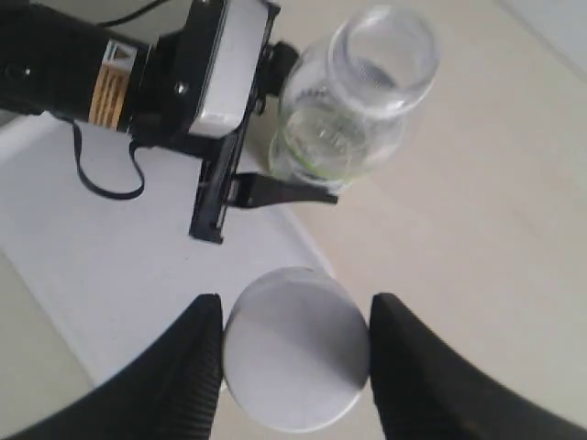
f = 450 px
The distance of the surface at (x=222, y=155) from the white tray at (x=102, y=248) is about 17.7 centimetres.
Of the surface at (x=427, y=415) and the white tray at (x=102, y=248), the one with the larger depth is the white tray at (x=102, y=248).
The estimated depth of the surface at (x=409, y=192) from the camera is 37.7 centimetres.
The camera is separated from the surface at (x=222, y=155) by 23.0 centimetres.
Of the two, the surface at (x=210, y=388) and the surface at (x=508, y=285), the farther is the surface at (x=508, y=285).
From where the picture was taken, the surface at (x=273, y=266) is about 35.8 centimetres away.
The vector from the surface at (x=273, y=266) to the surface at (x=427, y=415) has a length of 28.5 centimetres.
